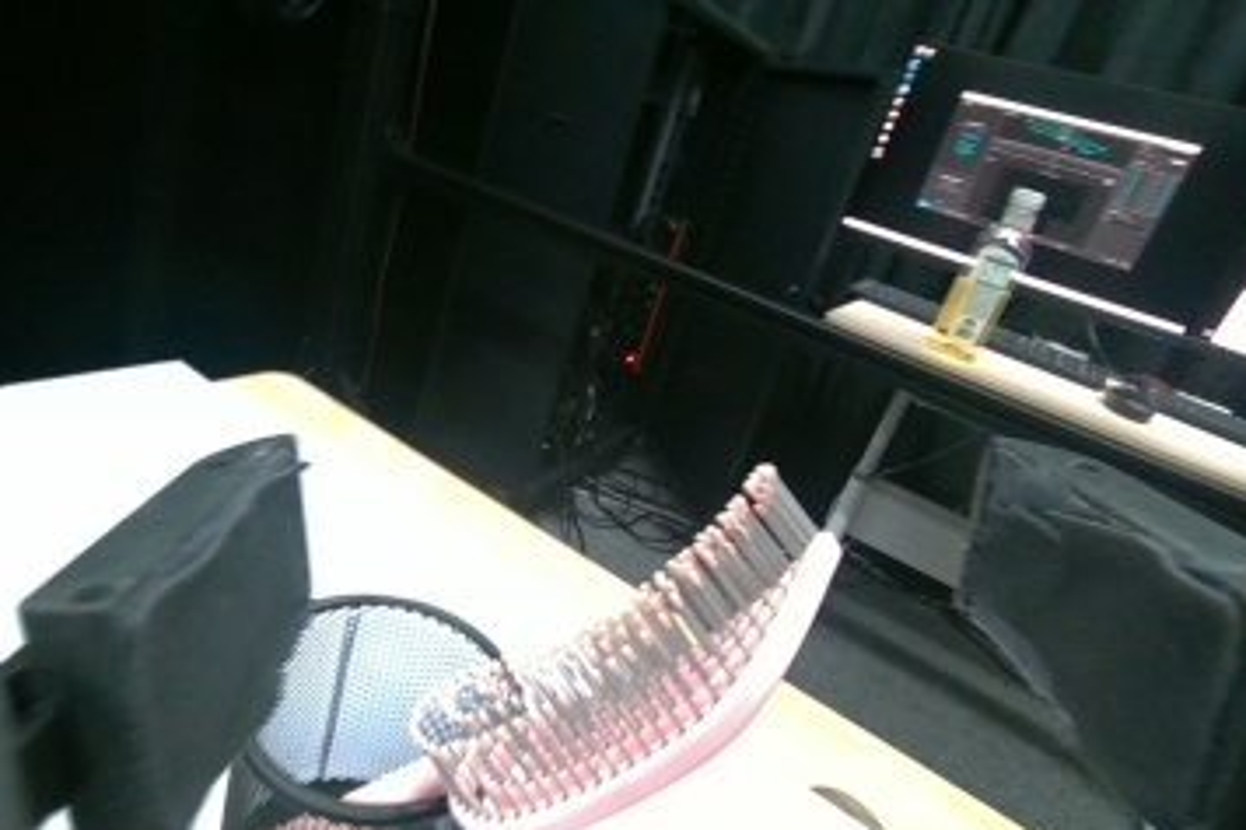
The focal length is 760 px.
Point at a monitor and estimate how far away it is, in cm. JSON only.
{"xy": [1146, 159], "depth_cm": 122.9}
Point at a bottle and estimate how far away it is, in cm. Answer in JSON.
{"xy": [974, 302], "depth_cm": 108.3}
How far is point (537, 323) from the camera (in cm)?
158.9
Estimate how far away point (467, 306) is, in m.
1.55
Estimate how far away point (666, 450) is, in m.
2.01
